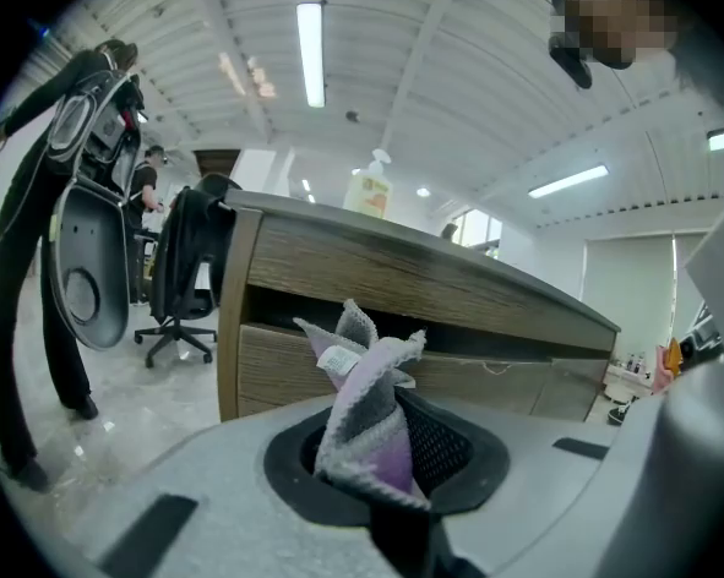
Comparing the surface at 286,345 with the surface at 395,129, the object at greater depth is the surface at 395,129.
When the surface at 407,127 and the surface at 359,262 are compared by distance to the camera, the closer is the surface at 359,262.
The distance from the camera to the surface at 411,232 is 5.3 inches.
